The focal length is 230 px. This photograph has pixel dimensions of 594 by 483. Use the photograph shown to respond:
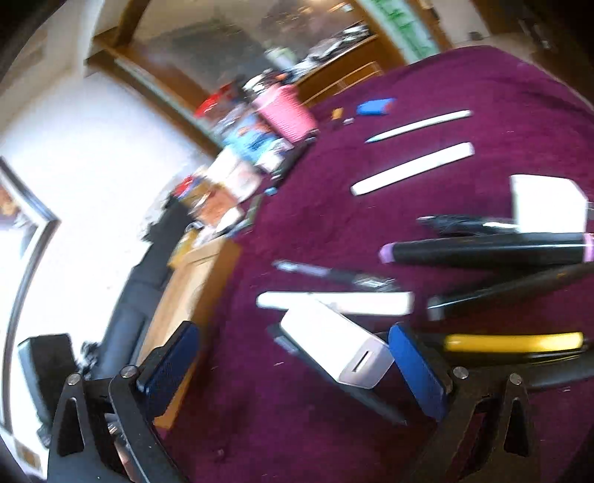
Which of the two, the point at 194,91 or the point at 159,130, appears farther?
the point at 159,130

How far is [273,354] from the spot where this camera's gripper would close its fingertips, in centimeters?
7.5

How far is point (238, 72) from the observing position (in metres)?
1.095

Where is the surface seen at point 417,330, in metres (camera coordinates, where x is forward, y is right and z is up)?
(0.114, 0.073, -0.043)

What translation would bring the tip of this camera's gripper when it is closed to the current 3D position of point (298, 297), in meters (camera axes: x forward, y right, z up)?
(0.059, 0.003, 0.002)

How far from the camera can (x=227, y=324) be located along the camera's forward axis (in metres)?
0.259

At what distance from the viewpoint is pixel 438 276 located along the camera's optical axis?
12.3 cm

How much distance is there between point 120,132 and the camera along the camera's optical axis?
124.9 cm

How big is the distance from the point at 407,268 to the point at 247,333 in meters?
0.167

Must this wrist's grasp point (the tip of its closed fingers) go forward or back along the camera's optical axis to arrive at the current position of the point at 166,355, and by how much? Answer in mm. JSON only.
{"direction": "back", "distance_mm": 53}

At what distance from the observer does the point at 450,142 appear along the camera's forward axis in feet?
0.551

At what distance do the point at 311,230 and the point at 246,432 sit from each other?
0.214 meters

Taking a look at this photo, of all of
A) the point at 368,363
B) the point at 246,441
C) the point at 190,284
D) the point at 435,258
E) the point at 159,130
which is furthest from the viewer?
the point at 159,130

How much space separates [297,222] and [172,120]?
1764 millimetres

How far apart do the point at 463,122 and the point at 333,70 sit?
978 mm

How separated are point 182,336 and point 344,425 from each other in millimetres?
107

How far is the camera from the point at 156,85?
1055mm

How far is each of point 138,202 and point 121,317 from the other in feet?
2.805

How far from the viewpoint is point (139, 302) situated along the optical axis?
3.684 ft

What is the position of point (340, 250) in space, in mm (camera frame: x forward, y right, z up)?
(201, 42, 5)

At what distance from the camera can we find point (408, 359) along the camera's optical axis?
8.3 centimetres

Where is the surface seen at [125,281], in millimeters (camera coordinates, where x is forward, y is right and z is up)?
(1262, -1162, -178)

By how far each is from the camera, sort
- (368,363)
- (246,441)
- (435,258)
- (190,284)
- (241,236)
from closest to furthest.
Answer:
(368,363) → (435,258) → (246,441) → (241,236) → (190,284)

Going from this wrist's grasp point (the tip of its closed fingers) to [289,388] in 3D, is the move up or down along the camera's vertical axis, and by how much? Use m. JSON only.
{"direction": "down", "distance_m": 0.064}

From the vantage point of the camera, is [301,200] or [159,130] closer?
[301,200]

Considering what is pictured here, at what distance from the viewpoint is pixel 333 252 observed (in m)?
0.207

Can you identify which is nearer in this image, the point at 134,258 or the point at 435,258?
the point at 435,258
